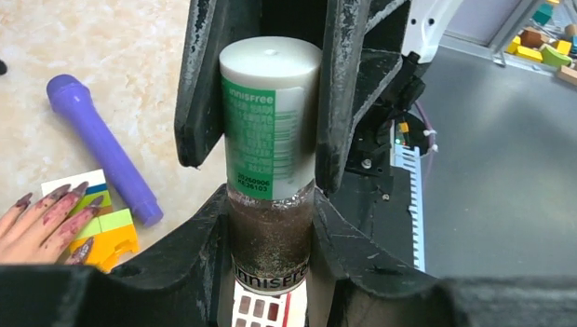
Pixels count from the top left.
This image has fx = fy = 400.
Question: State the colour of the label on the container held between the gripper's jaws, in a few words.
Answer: Green

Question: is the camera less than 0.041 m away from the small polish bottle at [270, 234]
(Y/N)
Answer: N.

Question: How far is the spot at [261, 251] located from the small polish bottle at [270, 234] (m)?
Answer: 0.006

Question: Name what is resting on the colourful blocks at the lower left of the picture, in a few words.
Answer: A hand with dark nails

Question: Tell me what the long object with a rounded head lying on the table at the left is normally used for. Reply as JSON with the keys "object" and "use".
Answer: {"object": "purple toy microphone", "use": "pretend singing or speaking"}

